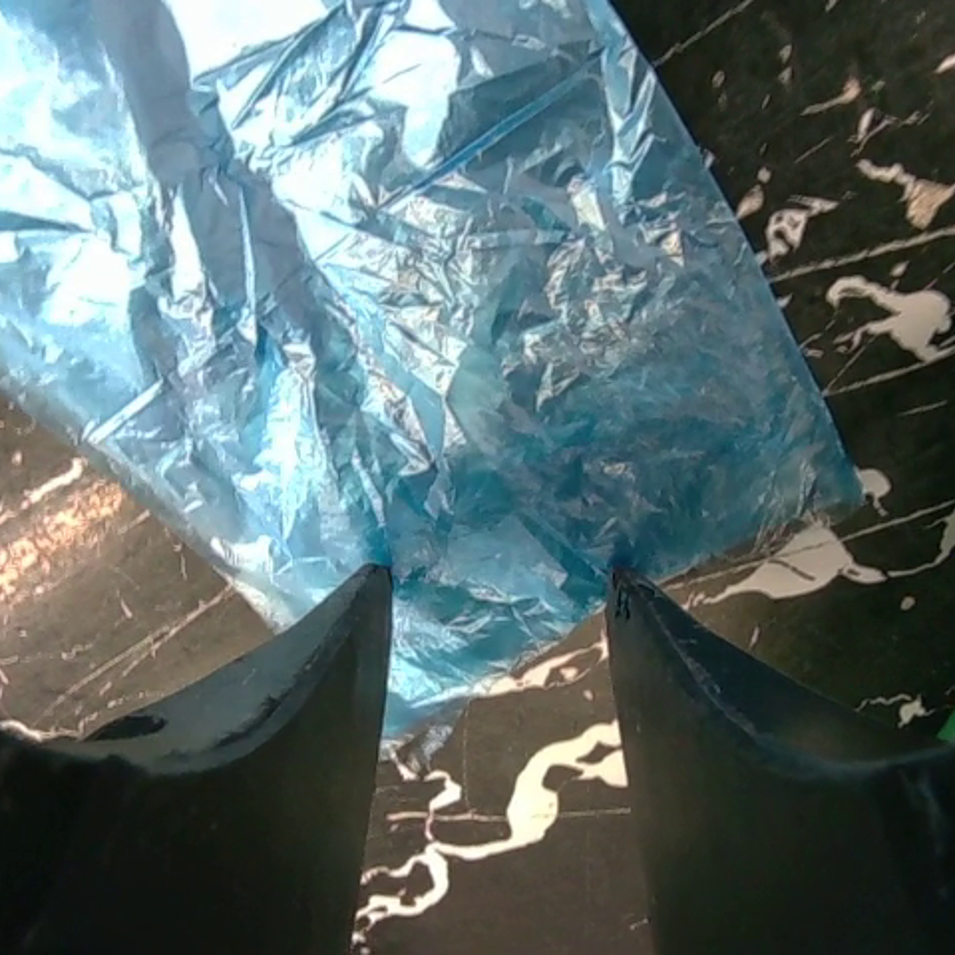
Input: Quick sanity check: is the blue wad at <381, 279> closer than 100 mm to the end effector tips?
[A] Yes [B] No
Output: [A]
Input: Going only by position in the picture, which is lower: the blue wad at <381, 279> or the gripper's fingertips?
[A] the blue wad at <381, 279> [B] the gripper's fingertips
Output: [B]
